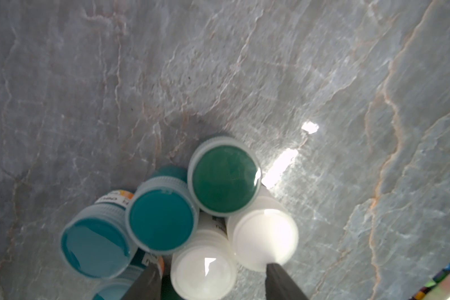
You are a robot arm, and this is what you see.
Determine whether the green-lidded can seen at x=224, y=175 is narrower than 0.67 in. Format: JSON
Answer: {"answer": false}
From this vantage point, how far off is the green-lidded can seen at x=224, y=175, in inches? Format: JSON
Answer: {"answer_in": 3.2}
